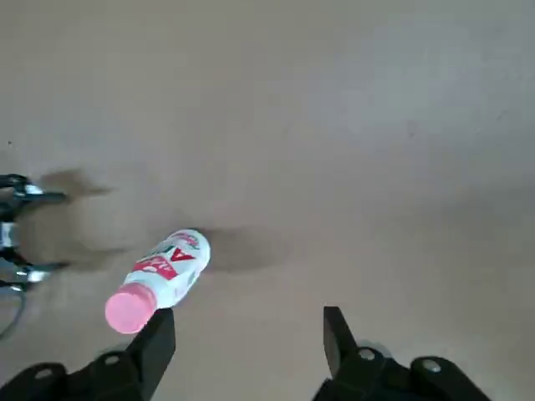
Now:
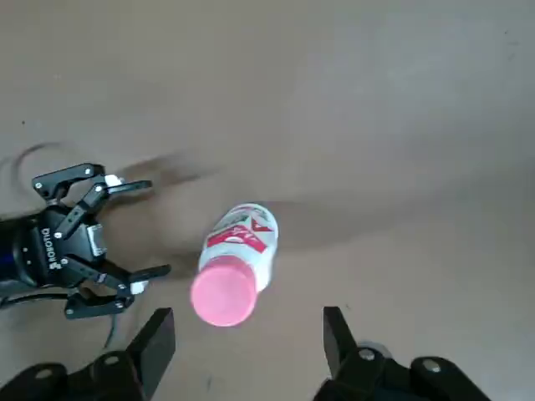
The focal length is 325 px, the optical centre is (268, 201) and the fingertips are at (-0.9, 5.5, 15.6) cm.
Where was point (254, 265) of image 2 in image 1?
[157, 290]
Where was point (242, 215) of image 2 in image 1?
[171, 244]
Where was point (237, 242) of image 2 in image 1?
[150, 271]
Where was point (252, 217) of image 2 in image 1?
[178, 247]
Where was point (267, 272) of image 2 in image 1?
[176, 293]
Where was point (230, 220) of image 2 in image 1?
[159, 247]
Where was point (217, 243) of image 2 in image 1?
[137, 270]
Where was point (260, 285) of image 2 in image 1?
[160, 305]
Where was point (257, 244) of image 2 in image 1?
[168, 272]
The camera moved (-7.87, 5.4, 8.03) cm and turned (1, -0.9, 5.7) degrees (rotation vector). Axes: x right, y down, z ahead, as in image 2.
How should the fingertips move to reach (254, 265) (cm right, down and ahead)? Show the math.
Same point in image 1: (157, 290)
Lens distortion: small
With the camera's turn undone = (157, 290) rotated by (-1, 0.9, -5.7) degrees = (172, 306)
Shift in x = 172 - 254 = -82 px
Pixels from centre = 172 - 268 = -96 px
Depth = (focal length * move right - pixels from centre * move ahead) / shift = (325 * (-7.87) - (-96) * 8.03) / (-82) = (-2557.75 - (-770.88)) / (-82) = -1786.87 / (-82) = 21.8 cm
Right of the camera = (x - centre x) * depth / focal length = (254 - 268) * 21.8 / 325 = -0.9 cm
Down from the camera = (y - centre y) * depth / focal length = (265 - 201) * 21.8 / 325 = 4.3 cm
Offset = (right, down, depth) - fingertips = (-0.9, 4.3, 21.8) - (-0.9, 5.5, 15.6) = (0.0, -1.2, 6.2) cm
Would the fingertips close on that exact spot? no
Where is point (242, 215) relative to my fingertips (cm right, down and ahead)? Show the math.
Same point in image 1: (171, 244)
Lens distortion: small
With the camera's turn undone = (171, 244) rotated by (-1, 0.9, -5.7) degrees = (181, 259)
Shift in x = 181 - 242 = -61 px
Pixels from centre = 181 - 268 = -87 px
Depth = (focal length * move right - pixels from centre * move ahead) / shift = (325 * (-7.87) - (-87) * 8.03) / (-61) = (-2557.75 - (-698.61)) / (-61) = -1859.14 / (-61) = 30.5 cm
Right of the camera = (x - centre x) * depth / focal length = (242 - 268) * 30.5 / 325 = -2.4 cm
Down from the camera = (y - centre y) * depth / focal length = (215 - 201) * 30.5 / 325 = 1.3 cm
Offset = (right, down, depth) - fingertips = (-2.4, 1.3, 30.5) - (-0.9, 5.5, 15.6) = (-1.5, -4.2, 14.9) cm
Would the fingertips close on that exact spot? no
